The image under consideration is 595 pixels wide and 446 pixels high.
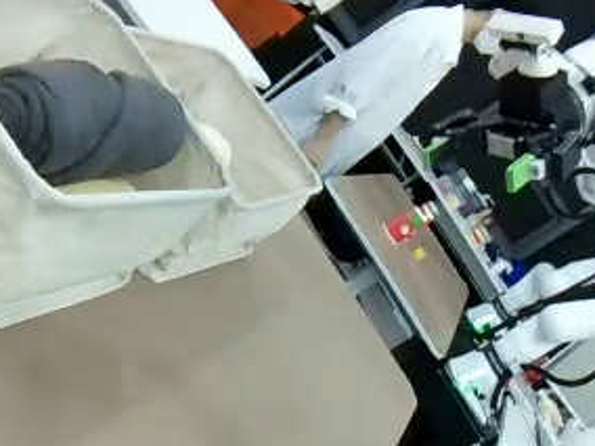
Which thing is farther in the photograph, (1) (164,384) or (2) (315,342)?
(2) (315,342)

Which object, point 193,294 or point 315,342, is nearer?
point 193,294

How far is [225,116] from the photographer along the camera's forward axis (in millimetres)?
949

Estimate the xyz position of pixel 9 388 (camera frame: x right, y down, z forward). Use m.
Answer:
(-0.183, 0.103, 0.451)

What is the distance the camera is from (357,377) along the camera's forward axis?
3.280 feet

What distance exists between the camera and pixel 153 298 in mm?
676

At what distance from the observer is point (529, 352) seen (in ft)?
6.787

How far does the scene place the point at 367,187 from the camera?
2373 millimetres

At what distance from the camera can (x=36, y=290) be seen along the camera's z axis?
46.6cm

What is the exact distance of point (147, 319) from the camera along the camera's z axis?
0.643 metres

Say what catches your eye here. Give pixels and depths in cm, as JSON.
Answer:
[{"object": "grey towel", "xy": [86, 116], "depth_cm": 45.8}]

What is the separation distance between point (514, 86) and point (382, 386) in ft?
1.633

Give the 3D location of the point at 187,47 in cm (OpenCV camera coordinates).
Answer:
(-12.0, -20.2, 84.6)

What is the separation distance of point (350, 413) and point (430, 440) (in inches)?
48.08

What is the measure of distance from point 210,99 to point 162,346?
1.343 feet

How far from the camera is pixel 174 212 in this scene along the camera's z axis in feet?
1.717

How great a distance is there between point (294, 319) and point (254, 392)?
0.218 m

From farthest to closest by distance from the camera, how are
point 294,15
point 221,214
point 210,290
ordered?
point 294,15 → point 210,290 → point 221,214
